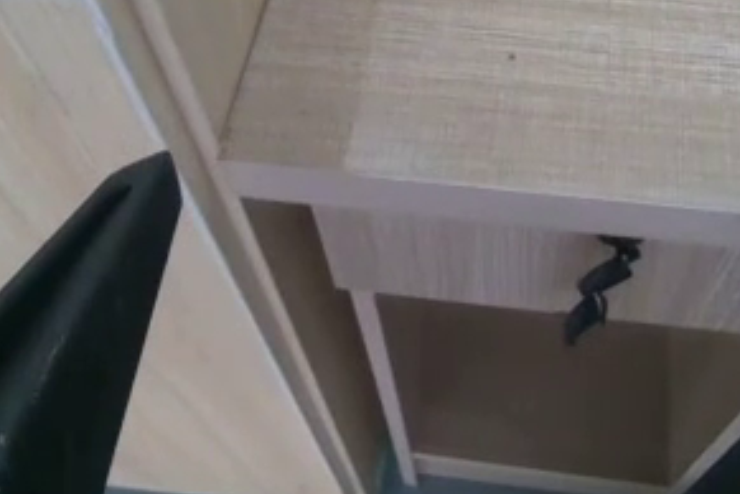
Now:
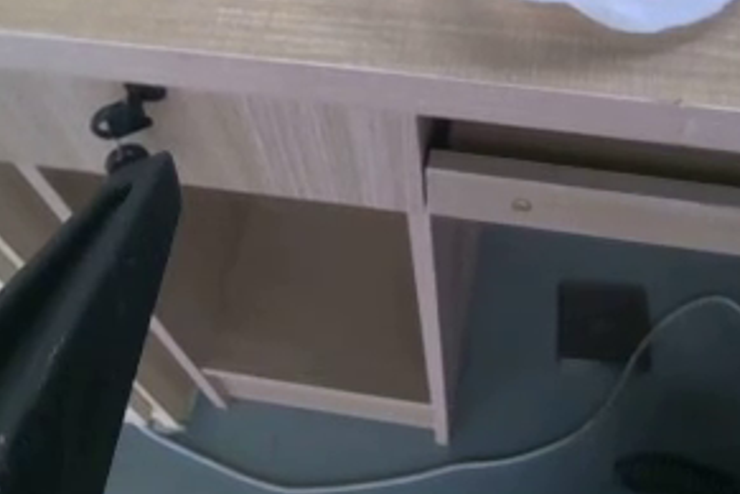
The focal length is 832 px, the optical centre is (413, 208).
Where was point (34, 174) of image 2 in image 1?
[365, 300]
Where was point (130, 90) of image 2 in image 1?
[610, 242]
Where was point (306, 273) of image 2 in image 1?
[506, 345]
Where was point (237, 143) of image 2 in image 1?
[691, 284]
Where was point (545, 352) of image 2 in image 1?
out of view
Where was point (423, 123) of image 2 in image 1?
out of view
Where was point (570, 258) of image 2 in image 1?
out of view
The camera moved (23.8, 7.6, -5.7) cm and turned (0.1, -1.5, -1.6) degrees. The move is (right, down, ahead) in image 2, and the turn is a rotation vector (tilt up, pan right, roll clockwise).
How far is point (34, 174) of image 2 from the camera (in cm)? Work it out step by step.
Same point in image 1: (365, 300)
Lens distortion: small
Without the rotation = (365, 300) rotated by (-0.1, 1.5, 1.6) degrees = (384, 300)
Disparity in x = 384 - 34 = 350 px
Pixels from centre = 384 - 413 = -29 px
Depth = (focal length · move right - pixels from centre · move ahead) / disparity = (832 · 23.8 - (-29) · (-5.7)) / 350 = (19801.6 - 165.3) / 350 = 19636.3 / 350 = 56.1 cm
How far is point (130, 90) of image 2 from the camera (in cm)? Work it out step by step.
Same point in image 1: (610, 242)
Lens distortion: small
Without the rotation = (610, 242) rotated by (-0.1, 1.5, 1.6) degrees = (632, 250)
Disparity in x = 632 - 130 = 502 px
Pixels from centre = 632 - 413 = 219 px
Depth = (focal length · move right - pixels from centre · move ahead) / disparity = (832 · 23.8 - 219 · (-5.7)) / 502 = (19801.6 - (-1248.3)) / 502 = 21049.9 / 502 = 41.9 cm
